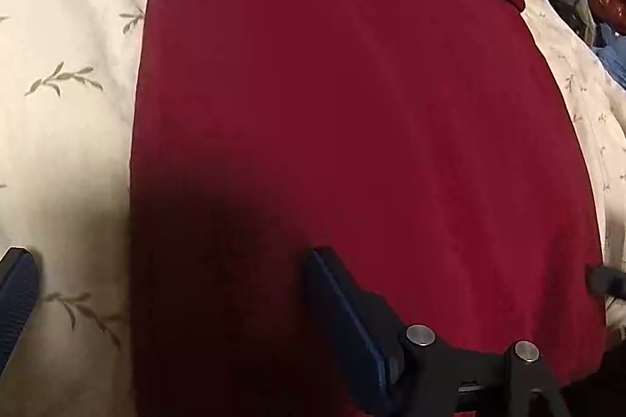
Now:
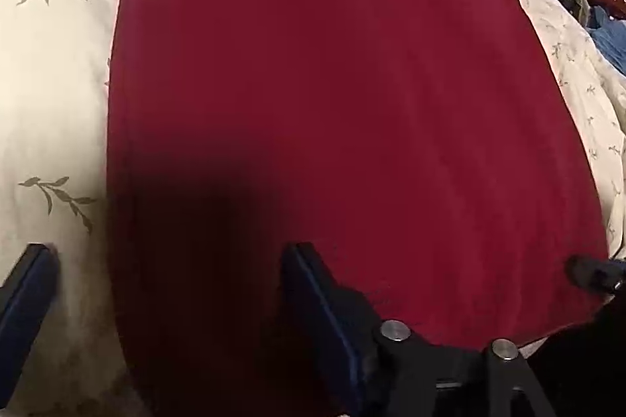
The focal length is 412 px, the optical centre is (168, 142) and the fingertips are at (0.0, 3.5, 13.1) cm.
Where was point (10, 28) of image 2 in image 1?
[17, 122]
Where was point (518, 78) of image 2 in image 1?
[530, 113]
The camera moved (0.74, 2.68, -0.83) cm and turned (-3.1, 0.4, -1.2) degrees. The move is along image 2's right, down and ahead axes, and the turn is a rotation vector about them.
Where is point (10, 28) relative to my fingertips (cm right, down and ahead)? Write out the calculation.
Match in image 1: (17, 122)
Lens distortion: too large to triangulate
Estimated depth: about 13.7 cm
Right of the camera: about -5.7 cm
Down from the camera: about -4.1 cm
From the fingertips = (right, down, depth) - fingertips = (-5.7, -4.1, 13.7) - (0.0, 3.5, 13.1) = (-5.7, -7.6, 0.6) cm
Would closing now pinch that exact spot? no
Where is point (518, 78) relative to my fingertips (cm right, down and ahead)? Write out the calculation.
Match in image 1: (530, 113)
Lens distortion: too large to triangulate
Estimated depth: about 20.3 cm
Right of the camera: about 24.1 cm
Down from the camera: about -4.4 cm
From the fingertips = (right, down, depth) - fingertips = (24.1, -4.4, 20.3) - (0.0, 3.5, 13.1) = (24.1, -7.9, 7.2) cm
Would closing now pinch that exact spot? no
